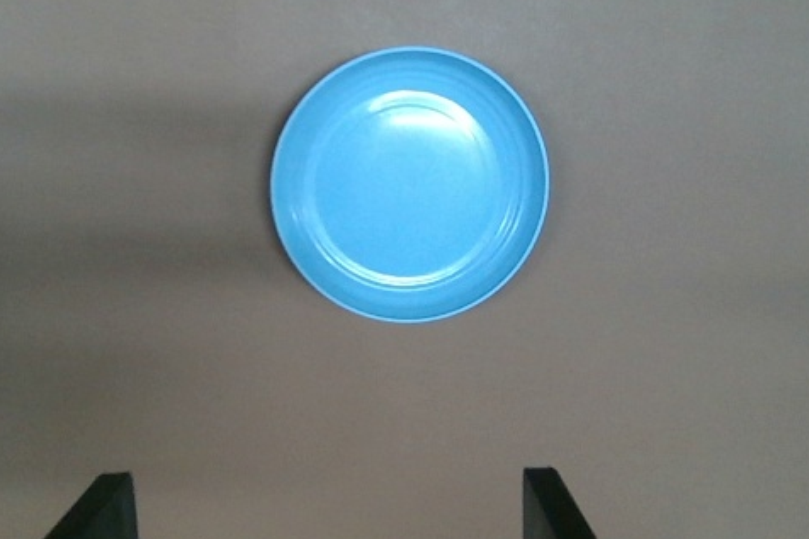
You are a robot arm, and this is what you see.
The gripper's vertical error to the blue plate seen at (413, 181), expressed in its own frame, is 6.5 cm up.
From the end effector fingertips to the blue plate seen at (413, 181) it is 33.5 cm.
